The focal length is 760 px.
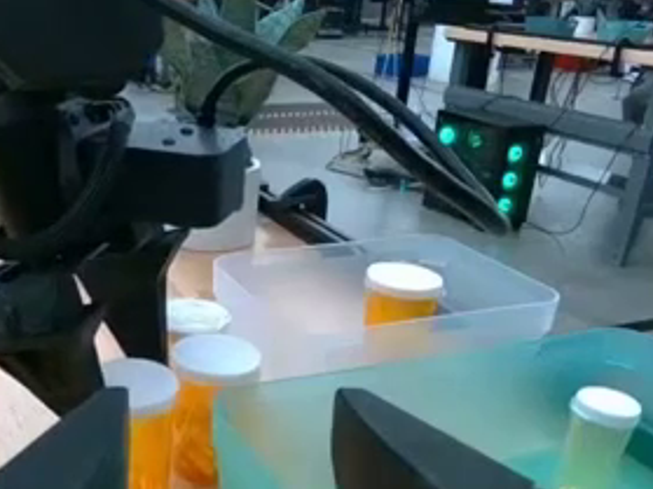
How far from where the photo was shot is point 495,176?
12.183 ft

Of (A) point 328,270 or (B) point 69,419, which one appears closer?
(B) point 69,419

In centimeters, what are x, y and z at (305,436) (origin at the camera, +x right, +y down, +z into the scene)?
(-1.1, 9.6, 37.7)

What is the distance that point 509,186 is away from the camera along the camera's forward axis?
3.701 metres

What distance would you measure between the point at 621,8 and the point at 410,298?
144.76 inches

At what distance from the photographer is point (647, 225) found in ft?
13.019

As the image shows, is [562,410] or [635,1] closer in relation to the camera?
[562,410]

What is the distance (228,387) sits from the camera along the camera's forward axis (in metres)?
0.353

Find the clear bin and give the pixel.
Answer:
(392, 312)

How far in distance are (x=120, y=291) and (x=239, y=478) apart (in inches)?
4.21

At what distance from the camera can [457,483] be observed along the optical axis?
7.9 centimetres

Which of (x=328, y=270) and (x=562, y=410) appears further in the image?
(x=328, y=270)

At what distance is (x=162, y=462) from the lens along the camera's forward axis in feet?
1.149

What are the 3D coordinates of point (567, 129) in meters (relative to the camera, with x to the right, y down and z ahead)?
(0.989, -0.478, 3.558)

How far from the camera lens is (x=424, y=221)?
364.9cm

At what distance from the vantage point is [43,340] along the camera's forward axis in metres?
0.269

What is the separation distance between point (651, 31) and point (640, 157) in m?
0.628

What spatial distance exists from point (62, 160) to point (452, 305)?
31.7 cm
